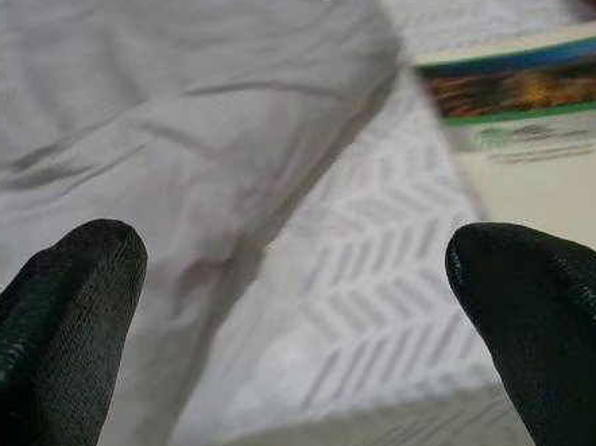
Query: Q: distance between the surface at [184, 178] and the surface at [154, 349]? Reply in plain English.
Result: Best guess: 10.2 cm.
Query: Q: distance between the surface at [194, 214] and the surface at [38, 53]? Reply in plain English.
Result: Best guess: 34.7 cm.
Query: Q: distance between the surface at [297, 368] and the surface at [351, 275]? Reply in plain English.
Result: Best guess: 7.1 cm.
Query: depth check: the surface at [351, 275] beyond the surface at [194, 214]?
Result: yes
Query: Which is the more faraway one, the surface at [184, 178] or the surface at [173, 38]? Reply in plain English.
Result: The surface at [173, 38] is the more distant one.
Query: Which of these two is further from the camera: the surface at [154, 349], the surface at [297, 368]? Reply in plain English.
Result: It would be the surface at [297, 368].
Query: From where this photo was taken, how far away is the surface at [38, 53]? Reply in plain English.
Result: Its depth is about 53.6 cm.
